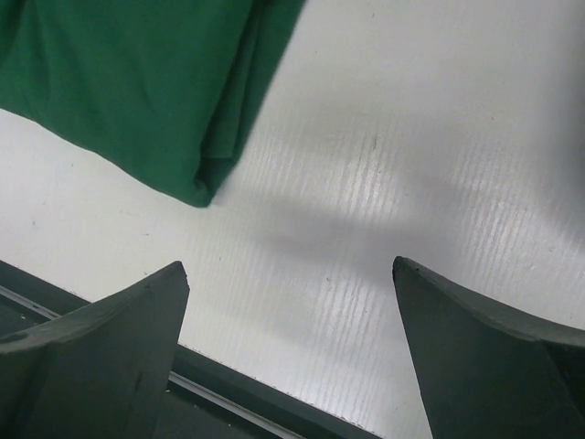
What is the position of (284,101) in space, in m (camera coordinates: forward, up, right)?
(0.217, 0.074, -0.004)

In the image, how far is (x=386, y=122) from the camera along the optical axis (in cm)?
20.0

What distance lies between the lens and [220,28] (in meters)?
0.21

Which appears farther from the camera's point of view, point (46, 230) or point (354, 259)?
point (46, 230)

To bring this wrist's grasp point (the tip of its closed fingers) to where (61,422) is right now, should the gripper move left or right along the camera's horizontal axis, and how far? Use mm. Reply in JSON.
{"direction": "left", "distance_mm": 44}

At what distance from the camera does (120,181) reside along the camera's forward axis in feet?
0.86

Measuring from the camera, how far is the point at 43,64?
10.32 inches

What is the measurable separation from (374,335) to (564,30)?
18.4 cm

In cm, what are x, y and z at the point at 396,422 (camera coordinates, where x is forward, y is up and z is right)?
(21.0, -11.7, 6.3)

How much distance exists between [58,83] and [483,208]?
297 mm

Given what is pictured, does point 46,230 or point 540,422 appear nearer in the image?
point 540,422

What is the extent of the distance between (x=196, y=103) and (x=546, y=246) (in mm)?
213

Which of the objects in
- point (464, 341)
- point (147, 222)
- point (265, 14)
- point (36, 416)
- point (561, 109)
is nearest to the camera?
point (36, 416)

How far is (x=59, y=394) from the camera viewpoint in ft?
0.23

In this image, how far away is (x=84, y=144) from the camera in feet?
0.86

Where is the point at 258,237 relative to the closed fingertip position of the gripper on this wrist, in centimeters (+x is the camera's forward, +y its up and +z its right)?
(8.0, 0.9, -2.0)

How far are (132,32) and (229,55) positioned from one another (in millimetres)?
75

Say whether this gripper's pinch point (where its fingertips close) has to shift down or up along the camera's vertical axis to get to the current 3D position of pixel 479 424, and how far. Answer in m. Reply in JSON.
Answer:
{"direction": "down", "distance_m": 0.029}

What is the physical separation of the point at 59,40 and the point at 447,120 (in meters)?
0.27

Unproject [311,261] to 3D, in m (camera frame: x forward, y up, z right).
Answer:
(0.219, -0.022, 0.012)

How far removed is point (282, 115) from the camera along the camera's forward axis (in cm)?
21.8

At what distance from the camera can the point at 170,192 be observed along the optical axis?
24.0 centimetres

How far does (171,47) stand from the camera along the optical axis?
227 millimetres

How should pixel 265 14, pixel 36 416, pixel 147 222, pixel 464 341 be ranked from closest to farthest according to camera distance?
1. pixel 36 416
2. pixel 464 341
3. pixel 265 14
4. pixel 147 222

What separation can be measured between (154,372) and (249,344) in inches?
5.13

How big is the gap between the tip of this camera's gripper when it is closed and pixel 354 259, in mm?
73

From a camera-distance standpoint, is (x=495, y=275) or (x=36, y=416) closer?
(x=36, y=416)
